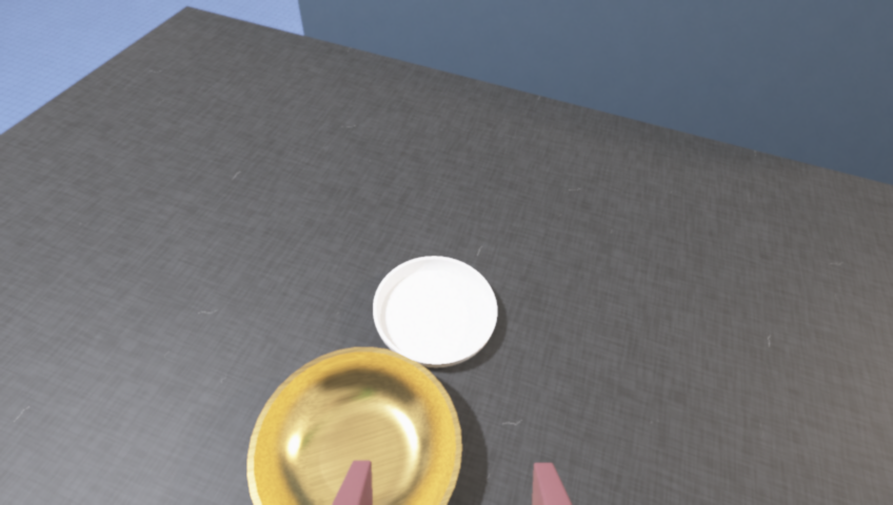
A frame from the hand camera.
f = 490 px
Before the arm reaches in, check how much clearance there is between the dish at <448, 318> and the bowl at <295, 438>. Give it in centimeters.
1
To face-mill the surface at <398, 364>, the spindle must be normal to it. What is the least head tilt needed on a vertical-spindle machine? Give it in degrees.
61
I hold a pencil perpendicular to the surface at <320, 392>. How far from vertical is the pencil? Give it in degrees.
45
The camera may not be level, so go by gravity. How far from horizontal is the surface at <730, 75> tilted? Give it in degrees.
90
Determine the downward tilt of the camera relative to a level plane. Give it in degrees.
53
